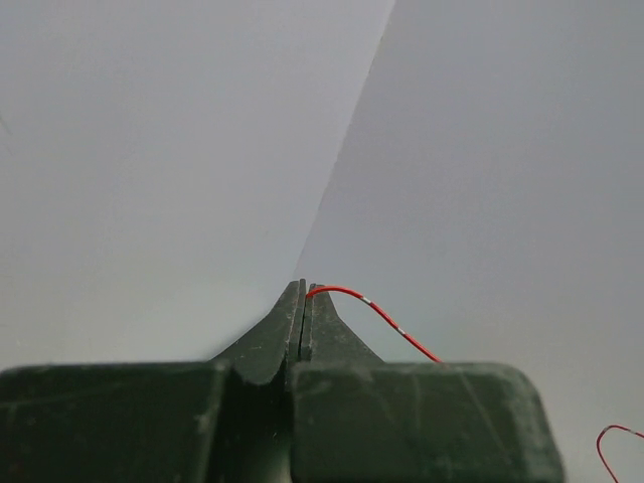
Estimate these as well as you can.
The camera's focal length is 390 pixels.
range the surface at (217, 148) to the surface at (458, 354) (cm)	56
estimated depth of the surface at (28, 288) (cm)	30
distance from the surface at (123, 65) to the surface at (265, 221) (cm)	34
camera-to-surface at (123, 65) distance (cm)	28
